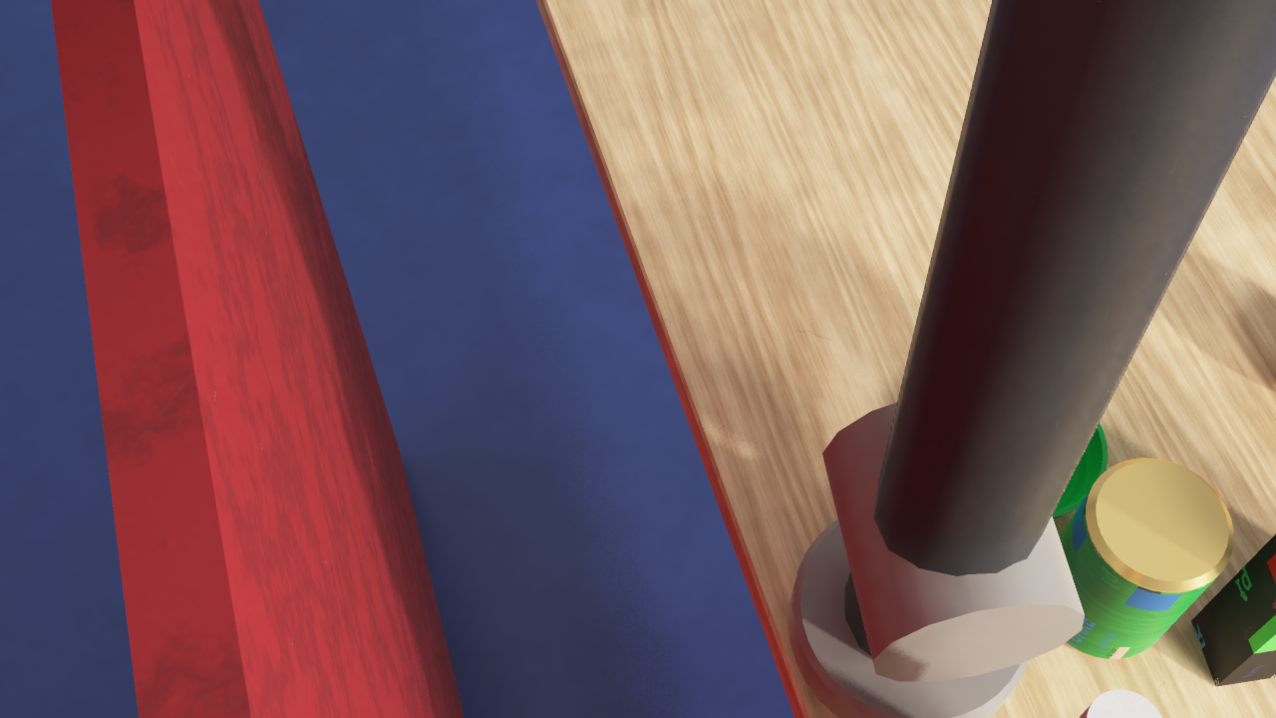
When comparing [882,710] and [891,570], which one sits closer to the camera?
[891,570]

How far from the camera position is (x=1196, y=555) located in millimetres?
703

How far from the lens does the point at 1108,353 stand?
0.46 meters

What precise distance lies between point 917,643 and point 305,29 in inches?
63.12

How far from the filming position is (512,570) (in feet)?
5.21

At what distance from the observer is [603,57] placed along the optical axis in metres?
1.01

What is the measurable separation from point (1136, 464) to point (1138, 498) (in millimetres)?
19

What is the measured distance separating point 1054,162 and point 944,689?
1.411 ft

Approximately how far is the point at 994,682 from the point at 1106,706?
20.9 cm

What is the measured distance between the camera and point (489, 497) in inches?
64.40

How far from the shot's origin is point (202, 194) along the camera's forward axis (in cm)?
39.5

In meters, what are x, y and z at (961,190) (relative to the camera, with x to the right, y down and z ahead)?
(0.100, -0.052, 0.436)

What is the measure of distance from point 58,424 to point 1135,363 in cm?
128.2

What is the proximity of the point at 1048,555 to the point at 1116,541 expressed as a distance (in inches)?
3.33

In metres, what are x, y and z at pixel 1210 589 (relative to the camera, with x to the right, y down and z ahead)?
(0.328, 0.132, 0.810)

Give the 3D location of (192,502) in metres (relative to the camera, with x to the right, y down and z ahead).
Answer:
(-0.090, 0.029, 0.286)

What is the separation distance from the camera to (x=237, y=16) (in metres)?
0.75

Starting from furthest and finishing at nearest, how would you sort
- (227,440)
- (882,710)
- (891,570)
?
(882,710) → (891,570) → (227,440)

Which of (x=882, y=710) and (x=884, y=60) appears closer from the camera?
(x=882, y=710)

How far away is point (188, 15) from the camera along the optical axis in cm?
48.6

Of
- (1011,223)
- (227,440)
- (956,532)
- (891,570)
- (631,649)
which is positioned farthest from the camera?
(631,649)

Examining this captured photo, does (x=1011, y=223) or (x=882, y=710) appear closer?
(x=1011, y=223)

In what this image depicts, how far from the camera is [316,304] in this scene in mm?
785
